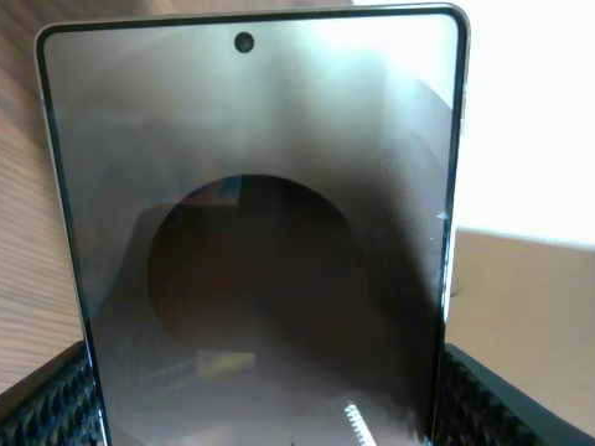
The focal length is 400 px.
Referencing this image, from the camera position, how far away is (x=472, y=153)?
72.1cm

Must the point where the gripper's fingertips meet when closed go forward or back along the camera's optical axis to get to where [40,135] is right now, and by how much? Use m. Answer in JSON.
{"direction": "forward", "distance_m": 0.114}

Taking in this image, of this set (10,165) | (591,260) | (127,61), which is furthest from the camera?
(591,260)

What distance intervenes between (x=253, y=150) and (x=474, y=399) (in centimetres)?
6.1

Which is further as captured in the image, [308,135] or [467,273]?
[467,273]

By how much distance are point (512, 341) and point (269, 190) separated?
0.941 metres

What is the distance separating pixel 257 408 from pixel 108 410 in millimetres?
33

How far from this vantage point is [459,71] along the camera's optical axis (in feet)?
0.243

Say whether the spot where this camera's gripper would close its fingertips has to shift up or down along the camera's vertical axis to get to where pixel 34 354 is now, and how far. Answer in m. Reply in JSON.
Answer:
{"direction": "down", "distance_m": 0.044}

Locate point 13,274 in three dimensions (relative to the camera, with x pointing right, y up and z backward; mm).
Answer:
(-155, -28, -209)

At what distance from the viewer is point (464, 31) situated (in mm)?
72

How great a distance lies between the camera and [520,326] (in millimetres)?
868

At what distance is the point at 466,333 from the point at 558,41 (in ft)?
2.060

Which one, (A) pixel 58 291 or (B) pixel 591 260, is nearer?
(A) pixel 58 291

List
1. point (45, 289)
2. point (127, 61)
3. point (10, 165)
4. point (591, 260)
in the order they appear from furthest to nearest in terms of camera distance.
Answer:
1. point (591, 260)
2. point (45, 289)
3. point (10, 165)
4. point (127, 61)

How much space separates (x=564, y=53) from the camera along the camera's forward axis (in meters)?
0.486

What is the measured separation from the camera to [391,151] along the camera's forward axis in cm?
7.7

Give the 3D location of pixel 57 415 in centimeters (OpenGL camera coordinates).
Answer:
(-4.4, -3.5, -7.1)

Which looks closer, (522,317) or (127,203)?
(127,203)

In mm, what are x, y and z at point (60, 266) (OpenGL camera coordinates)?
(-142, -26, -232)

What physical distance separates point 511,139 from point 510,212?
276 millimetres

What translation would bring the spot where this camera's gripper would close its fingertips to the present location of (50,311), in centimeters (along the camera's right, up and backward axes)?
(-14.1, -1.9, -13.5)

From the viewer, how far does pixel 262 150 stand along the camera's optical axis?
0.077 m

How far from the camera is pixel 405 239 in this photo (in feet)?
0.270

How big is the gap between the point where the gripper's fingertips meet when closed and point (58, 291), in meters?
0.195

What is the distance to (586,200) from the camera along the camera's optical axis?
75.9 cm
